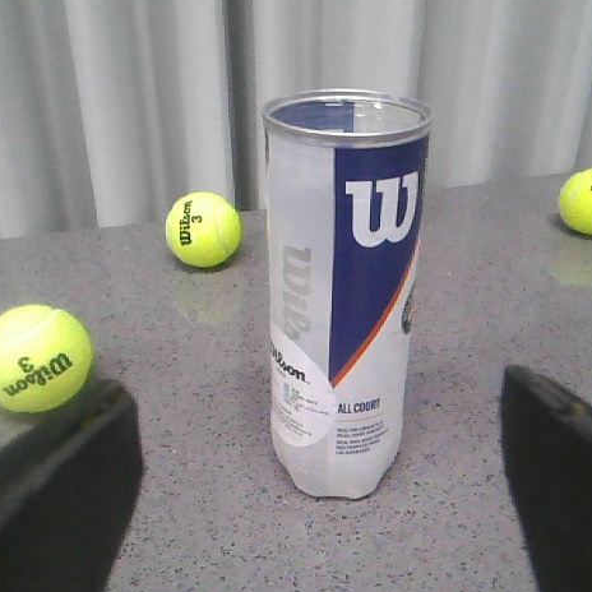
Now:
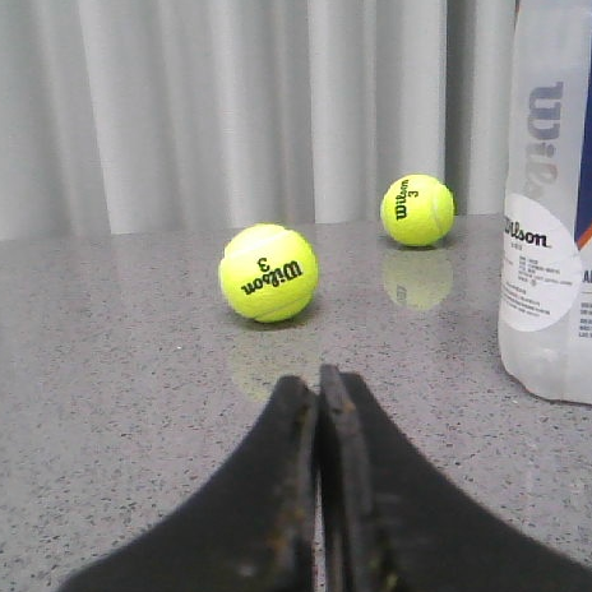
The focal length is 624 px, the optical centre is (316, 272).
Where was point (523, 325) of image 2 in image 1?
[290, 440]
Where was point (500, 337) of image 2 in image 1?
[273, 434]
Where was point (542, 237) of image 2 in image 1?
[301, 374]
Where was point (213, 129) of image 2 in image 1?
out of view
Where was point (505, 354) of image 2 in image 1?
[278, 450]
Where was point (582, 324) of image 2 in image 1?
[338, 445]
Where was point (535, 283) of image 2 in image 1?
[297, 409]
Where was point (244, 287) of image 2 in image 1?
[6, 389]
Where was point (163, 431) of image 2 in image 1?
out of view
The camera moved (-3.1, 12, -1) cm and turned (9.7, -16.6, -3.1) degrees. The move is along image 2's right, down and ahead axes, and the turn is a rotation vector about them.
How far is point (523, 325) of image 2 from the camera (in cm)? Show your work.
Same point in image 1: (290, 440)
Lens distortion: small
Without the rotation = (290, 440) rotated by (-9.7, 16.6, 3.1) degrees = (466, 571)
Parallax in y = 571 - 325 = 246 px
Pixels from centre = 571 - 272 = 299 px
Depth = (focal length * move down - pixels from centre * move ahead) / parallax = (624 * 12 - 299 * (-1)) / 246 = (7488 - (-299)) / 246 = 7787 / 246 = 31.7 cm
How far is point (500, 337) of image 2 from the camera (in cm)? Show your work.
Same point in image 1: (273, 434)
Lens distortion: small
Without the rotation = (273, 434) rotated by (-9.7, 16.6, 3.1) degrees = (447, 561)
Parallax in y = 561 - 337 = 224 px
Pixels from centre = 561 - 272 = 289 px
Depth = (focal length * move down - pixels from centre * move ahead) / parallax = (624 * 12 - 289 * (-1)) / 224 = (7488 - (-289)) / 224 = 7777 / 224 = 34.7 cm
